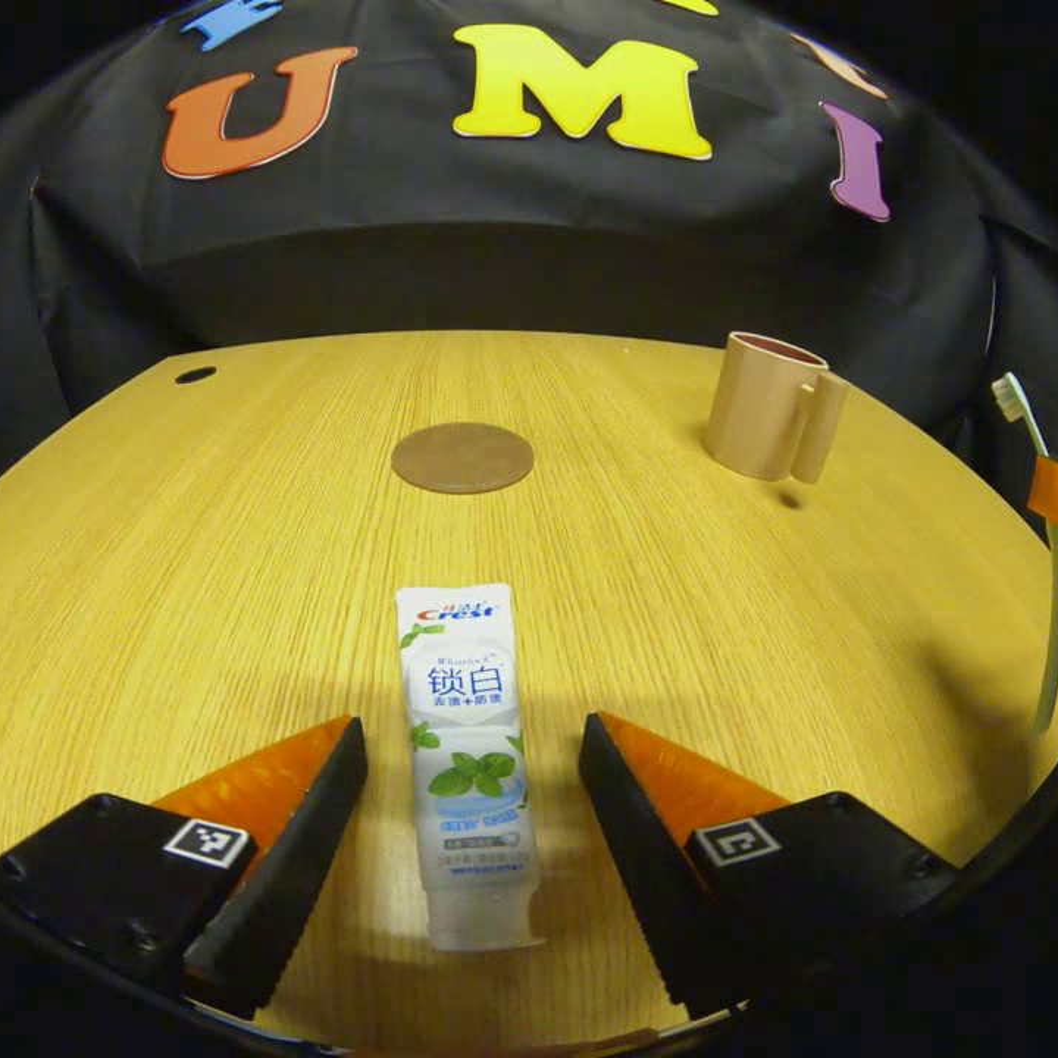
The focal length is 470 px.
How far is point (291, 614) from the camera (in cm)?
18.6
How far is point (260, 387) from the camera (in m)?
0.401
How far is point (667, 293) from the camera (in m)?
0.516
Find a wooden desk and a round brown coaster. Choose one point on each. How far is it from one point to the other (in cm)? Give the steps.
Wooden desk: at (132, 559), depth: about 20.7 cm
Round brown coaster: at (462, 457), depth: about 28.5 cm
Difference across the image: about 19.2 cm
Depth difference = 28.5 - 20.7 = 7.8 cm
Distance = sqrt(difference across the image^2 + depth difference^2) = sqrt(19.2^2 + 7.8^2) = 20.7 cm
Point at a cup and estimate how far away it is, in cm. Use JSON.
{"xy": [761, 426], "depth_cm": 25.2}
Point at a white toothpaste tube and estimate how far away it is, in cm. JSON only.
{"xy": [470, 750], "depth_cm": 13.5}
